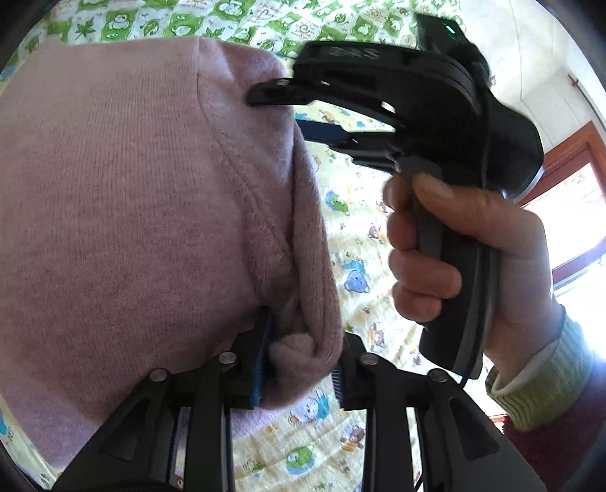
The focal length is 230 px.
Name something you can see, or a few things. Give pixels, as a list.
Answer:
- small pink knit garment (125, 197)

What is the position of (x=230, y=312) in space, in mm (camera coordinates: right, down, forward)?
(-36, 31, 116)

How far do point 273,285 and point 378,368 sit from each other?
2.72 inches

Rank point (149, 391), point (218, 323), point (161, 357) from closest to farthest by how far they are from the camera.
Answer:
point (149, 391)
point (161, 357)
point (218, 323)

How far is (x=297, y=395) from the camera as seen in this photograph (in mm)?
89

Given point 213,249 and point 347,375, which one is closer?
point 347,375

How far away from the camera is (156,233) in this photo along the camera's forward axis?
91 mm

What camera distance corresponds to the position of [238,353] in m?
0.089

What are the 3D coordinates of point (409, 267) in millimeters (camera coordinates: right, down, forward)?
(50, 6, 96)

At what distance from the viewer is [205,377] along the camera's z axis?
0.072 meters

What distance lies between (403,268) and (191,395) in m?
0.103

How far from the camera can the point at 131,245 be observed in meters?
0.083

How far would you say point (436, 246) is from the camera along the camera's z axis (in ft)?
0.301

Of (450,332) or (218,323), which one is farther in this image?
(218,323)

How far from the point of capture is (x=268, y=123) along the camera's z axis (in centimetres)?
13.0

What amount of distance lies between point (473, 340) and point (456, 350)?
0.033ft

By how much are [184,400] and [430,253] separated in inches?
4.71

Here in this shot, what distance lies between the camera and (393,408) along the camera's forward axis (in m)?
0.054
